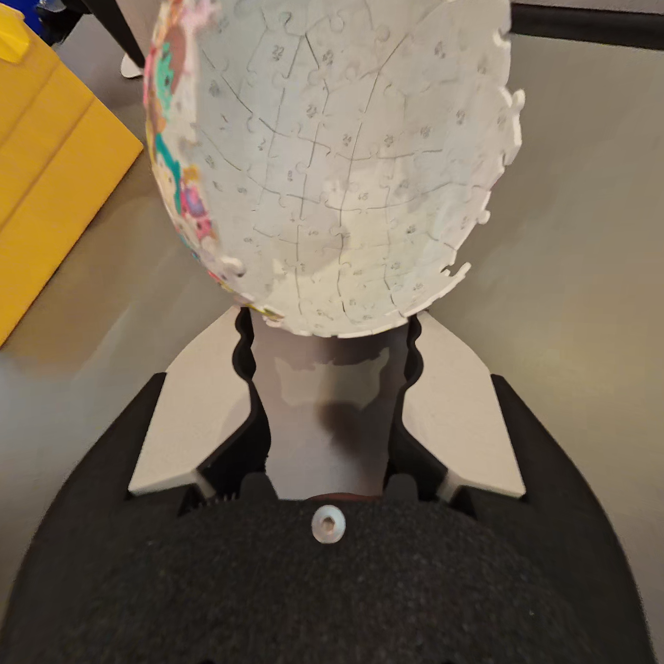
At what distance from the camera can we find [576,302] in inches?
5.37

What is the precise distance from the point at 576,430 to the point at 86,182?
1.361 ft

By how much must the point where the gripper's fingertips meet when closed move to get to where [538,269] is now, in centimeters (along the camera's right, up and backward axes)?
(10.8, 2.2, -0.2)

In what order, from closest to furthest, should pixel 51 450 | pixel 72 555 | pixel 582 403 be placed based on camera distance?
pixel 72 555 < pixel 582 403 < pixel 51 450

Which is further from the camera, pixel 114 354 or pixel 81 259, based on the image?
pixel 81 259

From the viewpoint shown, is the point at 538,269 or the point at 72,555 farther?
the point at 538,269

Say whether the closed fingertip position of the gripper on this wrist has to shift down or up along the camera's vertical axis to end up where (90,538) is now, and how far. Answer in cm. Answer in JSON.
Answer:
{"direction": "down", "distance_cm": 4.8}

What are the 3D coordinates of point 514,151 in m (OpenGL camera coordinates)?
(0.062, 0.061, -0.094)

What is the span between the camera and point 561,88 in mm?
162

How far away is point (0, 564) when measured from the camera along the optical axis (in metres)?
0.220

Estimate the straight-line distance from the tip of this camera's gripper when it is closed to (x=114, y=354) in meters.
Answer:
0.205

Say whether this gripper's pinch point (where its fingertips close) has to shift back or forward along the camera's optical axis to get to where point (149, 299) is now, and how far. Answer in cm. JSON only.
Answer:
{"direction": "forward", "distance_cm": 9.2}

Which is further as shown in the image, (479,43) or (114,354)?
(114,354)

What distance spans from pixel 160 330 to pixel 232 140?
7.05 inches

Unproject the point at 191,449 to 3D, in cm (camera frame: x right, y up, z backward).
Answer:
(-3.3, -2.7, -6.5)

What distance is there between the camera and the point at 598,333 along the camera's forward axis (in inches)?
5.15

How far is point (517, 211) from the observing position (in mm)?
155

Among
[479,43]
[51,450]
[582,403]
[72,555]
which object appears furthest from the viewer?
[51,450]

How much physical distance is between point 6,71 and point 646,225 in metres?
0.406

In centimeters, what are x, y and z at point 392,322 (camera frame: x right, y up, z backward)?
(2.3, 0.4, -10.7)

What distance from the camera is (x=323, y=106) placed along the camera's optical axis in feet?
0.362

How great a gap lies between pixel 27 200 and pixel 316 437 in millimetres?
318

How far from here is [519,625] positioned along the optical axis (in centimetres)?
3.9

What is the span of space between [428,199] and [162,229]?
0.235 metres

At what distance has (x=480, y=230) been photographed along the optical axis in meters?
0.159

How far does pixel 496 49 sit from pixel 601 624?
5.67 inches

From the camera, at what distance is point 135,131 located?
0.981ft
